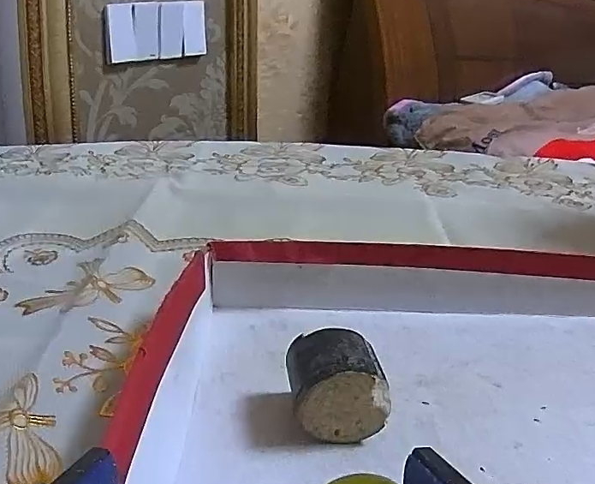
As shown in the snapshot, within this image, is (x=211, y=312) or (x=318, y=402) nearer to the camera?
(x=318, y=402)

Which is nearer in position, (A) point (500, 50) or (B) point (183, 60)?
(B) point (183, 60)

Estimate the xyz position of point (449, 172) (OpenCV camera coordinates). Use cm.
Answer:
(13.4, -6.2, 55.6)

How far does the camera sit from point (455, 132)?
1.089m

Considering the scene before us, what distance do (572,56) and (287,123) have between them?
1093 mm

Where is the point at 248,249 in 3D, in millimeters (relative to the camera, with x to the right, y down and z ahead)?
(-23, 4, 299)

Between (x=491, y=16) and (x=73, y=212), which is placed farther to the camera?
(x=491, y=16)

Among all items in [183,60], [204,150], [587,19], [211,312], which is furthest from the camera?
[587,19]

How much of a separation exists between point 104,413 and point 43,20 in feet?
2.317

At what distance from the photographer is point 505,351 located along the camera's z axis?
11.09 inches

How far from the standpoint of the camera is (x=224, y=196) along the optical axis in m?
0.462

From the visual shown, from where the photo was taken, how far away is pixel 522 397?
0.822 feet

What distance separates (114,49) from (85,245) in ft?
1.902

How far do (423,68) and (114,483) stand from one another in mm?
1230

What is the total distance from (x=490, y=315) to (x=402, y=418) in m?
0.098

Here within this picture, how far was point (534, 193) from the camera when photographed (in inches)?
20.70

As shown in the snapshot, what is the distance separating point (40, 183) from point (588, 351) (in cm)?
42.0

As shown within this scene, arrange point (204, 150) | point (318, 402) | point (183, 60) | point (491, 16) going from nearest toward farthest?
point (318, 402), point (204, 150), point (183, 60), point (491, 16)

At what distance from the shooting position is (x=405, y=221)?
0.435 meters

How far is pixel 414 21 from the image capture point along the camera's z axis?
1232mm

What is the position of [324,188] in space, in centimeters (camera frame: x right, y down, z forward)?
(2.0, -4.1, 49.1)

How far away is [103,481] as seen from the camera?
121 millimetres

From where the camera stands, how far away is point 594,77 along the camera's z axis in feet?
6.269
